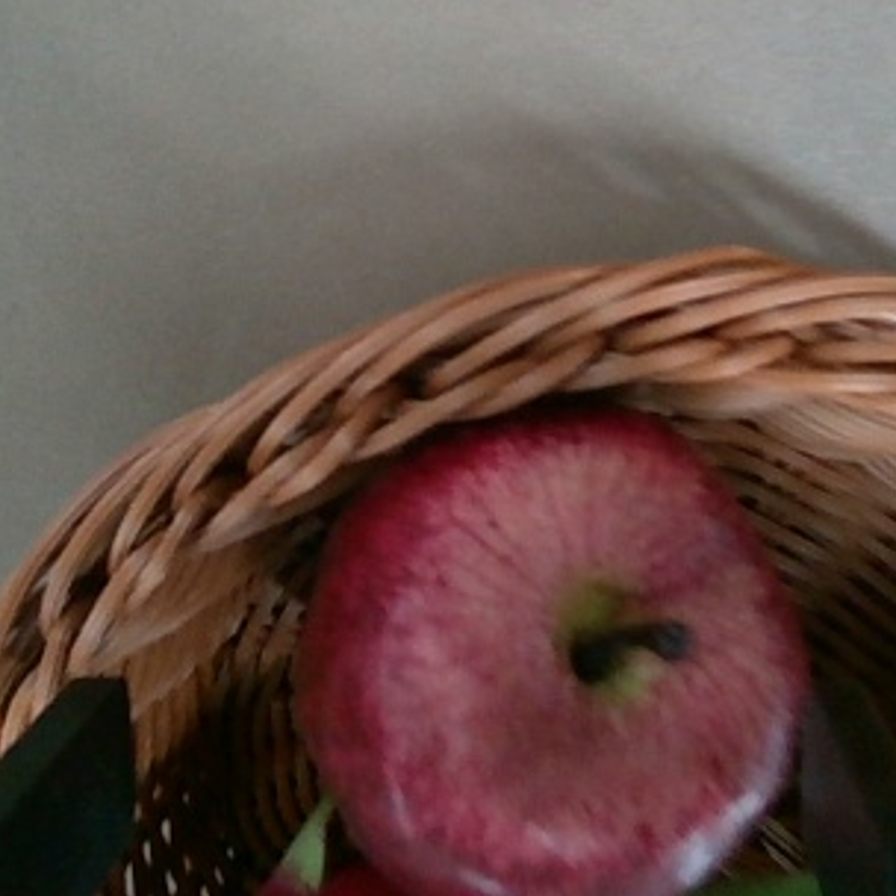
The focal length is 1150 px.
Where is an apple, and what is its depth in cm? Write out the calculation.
Location: (543, 661)
Edge pixels: (331, 797), (763, 557)
Size in the image = √((763 - 331)² + (797 - 557)²) = 494 px
Real size ≈ 6.8 cm
Depth = focal length · real size / size in the image = 1150 · 6.8 / 494 = 15.8 cm
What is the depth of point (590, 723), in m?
0.147
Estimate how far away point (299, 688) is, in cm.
15.9
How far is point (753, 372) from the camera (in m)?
0.159
